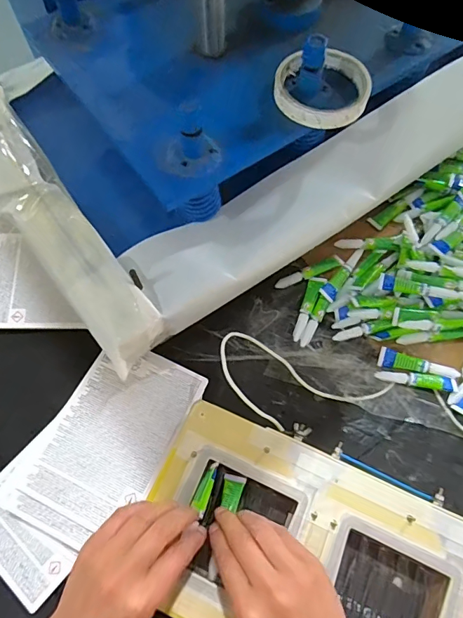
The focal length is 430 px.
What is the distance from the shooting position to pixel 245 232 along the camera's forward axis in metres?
0.436

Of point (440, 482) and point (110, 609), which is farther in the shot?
point (440, 482)

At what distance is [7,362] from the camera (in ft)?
1.538

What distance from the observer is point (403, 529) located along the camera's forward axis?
37.5 cm

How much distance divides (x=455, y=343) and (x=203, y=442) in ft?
0.956

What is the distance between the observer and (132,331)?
1.320 ft

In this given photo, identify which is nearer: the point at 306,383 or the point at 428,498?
the point at 428,498

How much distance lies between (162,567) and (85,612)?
57mm

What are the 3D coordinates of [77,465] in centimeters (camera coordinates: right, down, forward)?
(-14.3, 14.5, 40.4)

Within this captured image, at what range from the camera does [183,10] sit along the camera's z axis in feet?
1.548

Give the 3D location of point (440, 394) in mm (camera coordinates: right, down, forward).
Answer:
(218, 89, 452)

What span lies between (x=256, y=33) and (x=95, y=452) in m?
0.450

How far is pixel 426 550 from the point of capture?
0.369 m

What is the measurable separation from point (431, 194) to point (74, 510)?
52.2 cm

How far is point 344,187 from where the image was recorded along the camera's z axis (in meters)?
0.456

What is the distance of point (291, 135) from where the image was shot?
1.366 feet

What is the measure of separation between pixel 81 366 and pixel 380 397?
312 mm

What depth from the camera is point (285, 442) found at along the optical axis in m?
0.404

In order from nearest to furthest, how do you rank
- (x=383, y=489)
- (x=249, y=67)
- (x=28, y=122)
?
(x=383, y=489)
(x=249, y=67)
(x=28, y=122)

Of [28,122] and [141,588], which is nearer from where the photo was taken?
[141,588]

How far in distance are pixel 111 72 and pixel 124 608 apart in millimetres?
464

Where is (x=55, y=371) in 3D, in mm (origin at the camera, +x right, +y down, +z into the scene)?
(-185, 65, 455)

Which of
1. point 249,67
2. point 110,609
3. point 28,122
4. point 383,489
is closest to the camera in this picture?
point 110,609
